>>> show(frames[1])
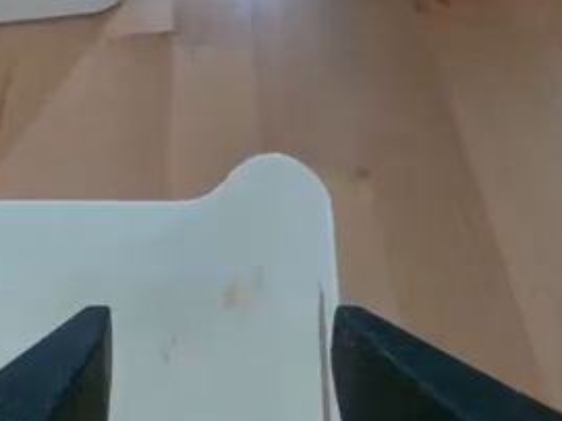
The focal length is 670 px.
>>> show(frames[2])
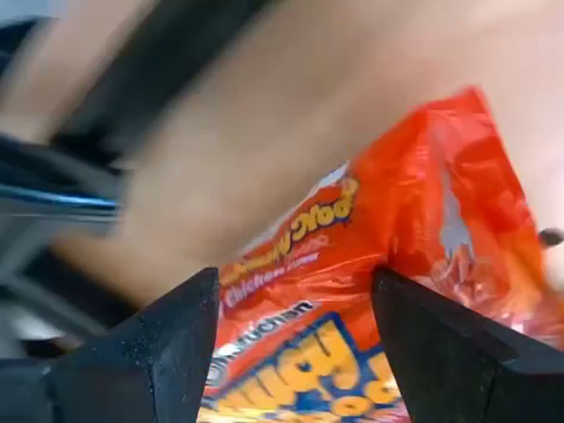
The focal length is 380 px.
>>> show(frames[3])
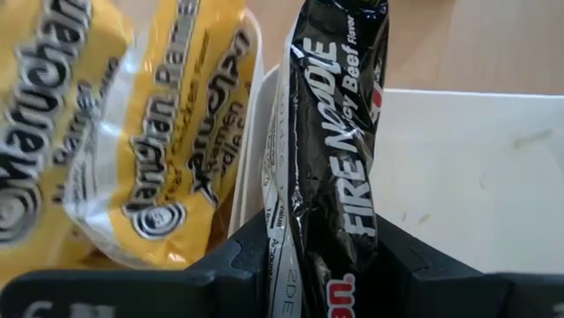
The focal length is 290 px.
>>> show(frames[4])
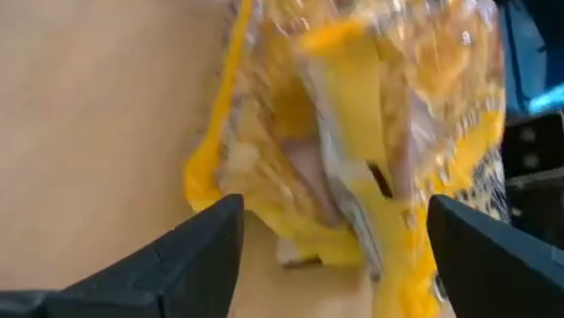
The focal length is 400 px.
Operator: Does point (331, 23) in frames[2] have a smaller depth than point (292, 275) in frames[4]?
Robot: yes
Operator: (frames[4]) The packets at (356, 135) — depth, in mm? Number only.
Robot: 128
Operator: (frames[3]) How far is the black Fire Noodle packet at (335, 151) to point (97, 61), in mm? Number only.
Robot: 110
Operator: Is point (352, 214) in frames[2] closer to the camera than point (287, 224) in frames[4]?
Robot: yes
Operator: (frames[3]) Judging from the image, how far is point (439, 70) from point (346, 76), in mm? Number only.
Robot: 165
